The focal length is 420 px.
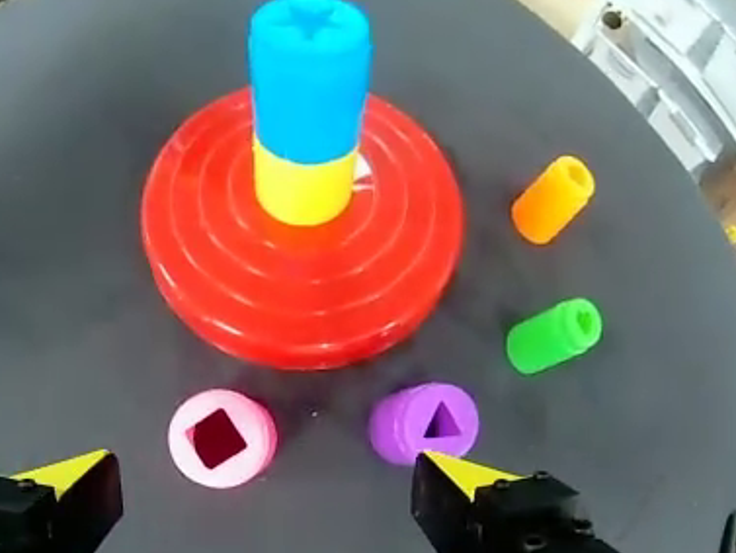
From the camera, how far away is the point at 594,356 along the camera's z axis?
225 mm

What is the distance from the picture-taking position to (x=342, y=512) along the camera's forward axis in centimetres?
16.9

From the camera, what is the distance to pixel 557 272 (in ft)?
0.790

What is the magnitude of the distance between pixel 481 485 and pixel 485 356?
0.443 feet

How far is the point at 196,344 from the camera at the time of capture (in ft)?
0.608

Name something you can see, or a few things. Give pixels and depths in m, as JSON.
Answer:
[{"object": "purple cylinder", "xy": [424, 421], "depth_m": 0.140}, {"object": "orange cylinder", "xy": [555, 200], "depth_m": 0.212}, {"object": "pink cylinder", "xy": [223, 436], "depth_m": 0.129}, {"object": "green cylinder", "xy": [555, 337], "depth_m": 0.176}]

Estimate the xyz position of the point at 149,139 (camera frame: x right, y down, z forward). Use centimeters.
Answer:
(-13.4, -9.1, 22.7)

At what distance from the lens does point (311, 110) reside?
0.129 m

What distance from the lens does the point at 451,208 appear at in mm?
213

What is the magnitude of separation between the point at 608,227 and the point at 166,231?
0.287m

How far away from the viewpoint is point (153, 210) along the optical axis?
0.600 ft

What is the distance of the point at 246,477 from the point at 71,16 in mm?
448

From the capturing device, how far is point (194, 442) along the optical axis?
0.122 m

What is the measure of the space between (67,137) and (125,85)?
6.0 cm

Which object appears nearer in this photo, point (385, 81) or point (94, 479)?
point (94, 479)

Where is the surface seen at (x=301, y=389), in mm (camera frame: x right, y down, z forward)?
(-30, 53, 187)

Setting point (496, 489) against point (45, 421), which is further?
point (45, 421)

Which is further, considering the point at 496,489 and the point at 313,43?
the point at 313,43
